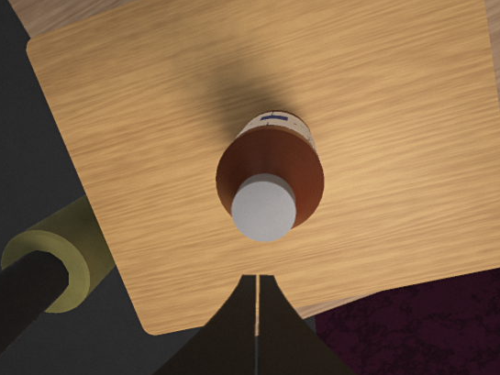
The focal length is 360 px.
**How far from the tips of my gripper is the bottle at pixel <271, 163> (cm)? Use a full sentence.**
From the end effector fingertips to the bottle at pixel <271, 163> it is 8.1 cm.

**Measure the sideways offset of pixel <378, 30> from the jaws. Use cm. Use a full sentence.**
To be in line with pixel <378, 30>, the fingertips should slide 9.3 cm to the right.

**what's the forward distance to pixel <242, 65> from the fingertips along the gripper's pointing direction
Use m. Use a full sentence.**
Counting only the direction the gripper points, pixel <242, 65> is ahead of the jaw tips by 0.210 m.

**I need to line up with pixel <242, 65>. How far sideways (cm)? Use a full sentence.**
The left-right offset of pixel <242, 65> with respect to the end effector is 1.5 cm to the left.

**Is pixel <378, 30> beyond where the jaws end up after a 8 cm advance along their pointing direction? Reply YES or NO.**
YES.

